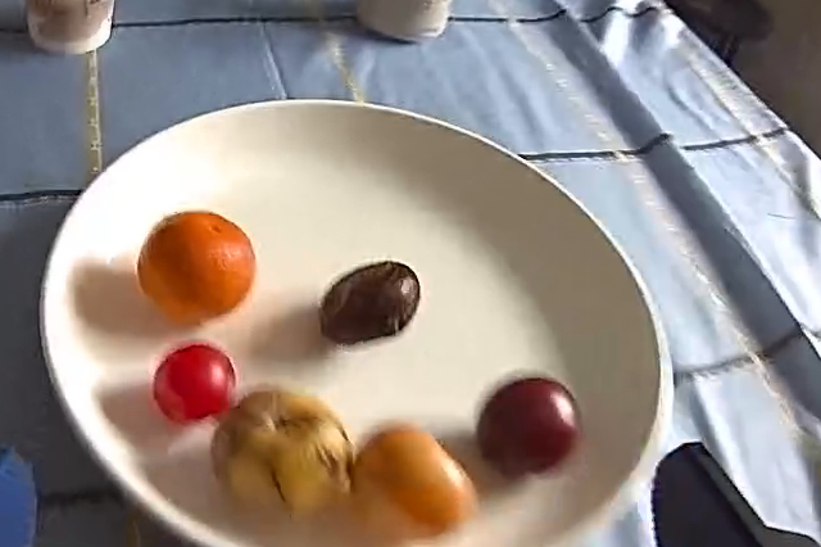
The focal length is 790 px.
To push the dark red plum at <527, 426> toward the dark brown fruit at <370, 301>, which side of the dark red plum at <527, 426> does my hand go on, left or right, from the camera's view? -> right
If the picture were reflected across its vertical centre line, is the dark brown fruit at <370, 301> then to the right or left of the red tomato at <194, 382>? -> left
